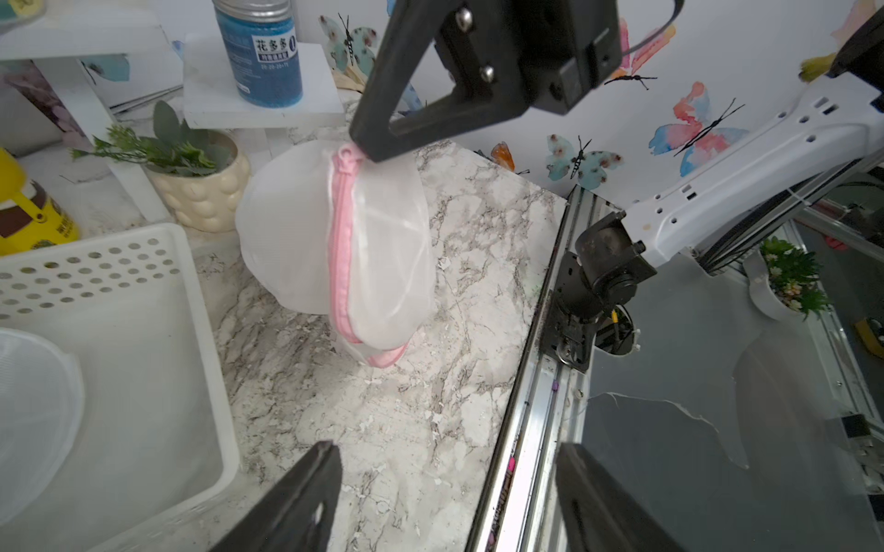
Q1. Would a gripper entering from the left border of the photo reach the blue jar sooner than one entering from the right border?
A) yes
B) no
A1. A) yes

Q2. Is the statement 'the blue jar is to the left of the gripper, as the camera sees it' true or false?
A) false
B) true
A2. B) true

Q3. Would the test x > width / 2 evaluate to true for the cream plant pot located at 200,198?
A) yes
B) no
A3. B) no

